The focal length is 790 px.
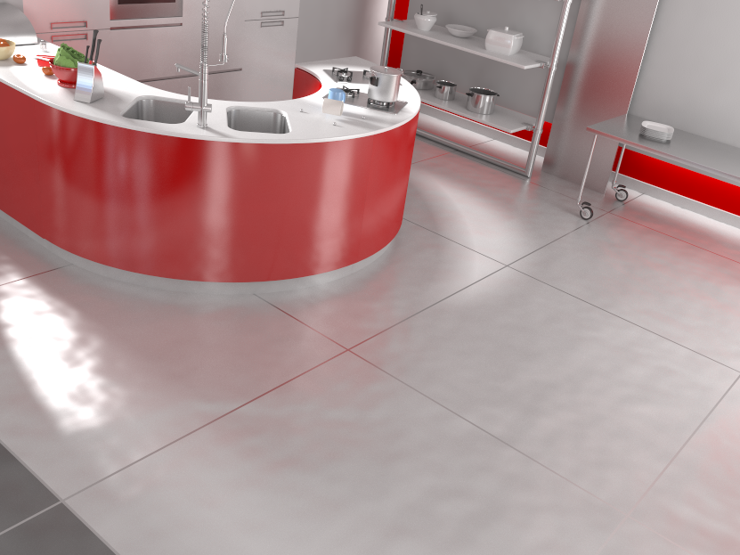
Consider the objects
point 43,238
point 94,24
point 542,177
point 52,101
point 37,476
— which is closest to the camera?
point 37,476

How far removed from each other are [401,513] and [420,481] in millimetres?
200

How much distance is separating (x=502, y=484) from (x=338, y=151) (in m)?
1.85

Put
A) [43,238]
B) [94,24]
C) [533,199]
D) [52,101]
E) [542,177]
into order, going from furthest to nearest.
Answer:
[542,177] > [533,199] > [94,24] > [43,238] > [52,101]

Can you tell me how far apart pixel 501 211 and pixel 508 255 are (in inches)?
28.9

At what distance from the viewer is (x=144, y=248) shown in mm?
4044

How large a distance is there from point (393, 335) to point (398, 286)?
54 cm

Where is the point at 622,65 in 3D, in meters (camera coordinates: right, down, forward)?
(1.93, -1.62, 5.95)

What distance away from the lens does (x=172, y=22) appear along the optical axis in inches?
229

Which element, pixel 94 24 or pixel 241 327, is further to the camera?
pixel 94 24

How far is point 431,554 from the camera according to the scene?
281 centimetres

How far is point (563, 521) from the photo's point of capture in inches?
119

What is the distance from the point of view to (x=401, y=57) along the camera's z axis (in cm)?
774

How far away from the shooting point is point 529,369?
12.9ft

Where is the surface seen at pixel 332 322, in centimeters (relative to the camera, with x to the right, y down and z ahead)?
(-19, 23, 411)

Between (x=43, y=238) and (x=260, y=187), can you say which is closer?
(x=260, y=187)

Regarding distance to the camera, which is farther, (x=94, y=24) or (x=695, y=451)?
(x=94, y=24)

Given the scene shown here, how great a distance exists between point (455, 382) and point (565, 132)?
3.37 meters

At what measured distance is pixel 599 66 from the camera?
607 centimetres

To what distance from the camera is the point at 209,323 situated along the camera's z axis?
3.95m

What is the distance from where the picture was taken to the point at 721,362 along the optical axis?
424 cm

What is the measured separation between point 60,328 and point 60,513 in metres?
1.20

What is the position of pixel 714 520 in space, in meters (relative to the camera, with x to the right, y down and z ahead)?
(1.38, 0.98, 3.13)
